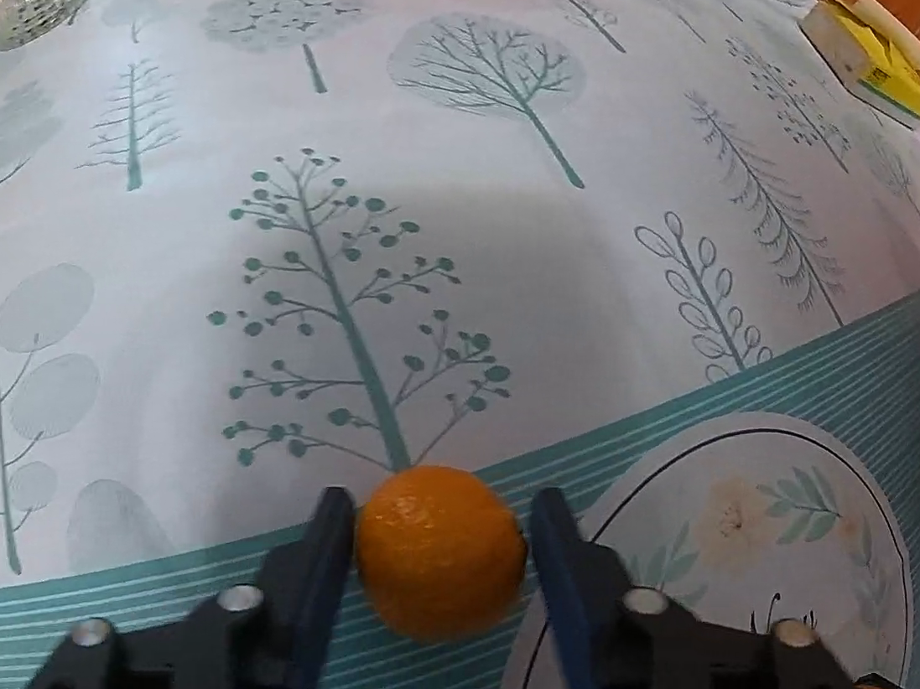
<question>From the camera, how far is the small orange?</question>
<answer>9.9 cm</answer>
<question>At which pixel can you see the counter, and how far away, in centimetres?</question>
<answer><355, 141>, 18.1 cm</answer>
